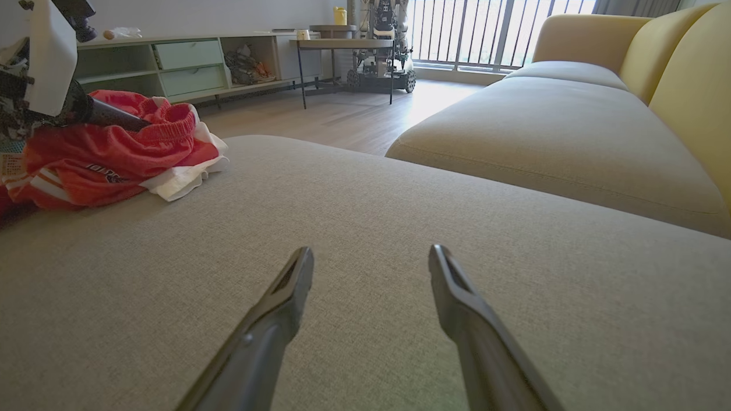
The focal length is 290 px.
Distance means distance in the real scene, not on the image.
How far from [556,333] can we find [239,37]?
2.783m

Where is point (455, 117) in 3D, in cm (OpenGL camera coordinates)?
(20.3, 19.8, -66.5)

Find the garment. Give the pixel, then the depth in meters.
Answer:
(109, 160), 0.272 meters

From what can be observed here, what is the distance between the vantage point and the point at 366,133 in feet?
5.919

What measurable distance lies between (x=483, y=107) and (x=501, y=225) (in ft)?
1.958

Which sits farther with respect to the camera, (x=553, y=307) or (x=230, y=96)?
(x=230, y=96)

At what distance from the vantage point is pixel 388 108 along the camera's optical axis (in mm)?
2392

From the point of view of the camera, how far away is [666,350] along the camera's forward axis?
0.133 meters

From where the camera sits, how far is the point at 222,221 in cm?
24.4

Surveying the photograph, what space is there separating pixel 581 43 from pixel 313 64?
7.225 feet

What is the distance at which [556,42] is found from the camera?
2.263 metres

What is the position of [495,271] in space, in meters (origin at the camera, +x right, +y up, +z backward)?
(0.085, -0.043, -0.185)

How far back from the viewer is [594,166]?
45.0 centimetres

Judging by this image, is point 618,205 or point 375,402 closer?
point 375,402

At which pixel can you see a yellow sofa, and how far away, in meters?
(575, 131), 0.561 meters

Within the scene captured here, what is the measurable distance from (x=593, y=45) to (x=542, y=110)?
208.4 cm

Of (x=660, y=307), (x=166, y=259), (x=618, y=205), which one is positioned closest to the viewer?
(x=660, y=307)

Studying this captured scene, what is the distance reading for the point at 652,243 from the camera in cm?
21.8

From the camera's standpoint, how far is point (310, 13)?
3084mm
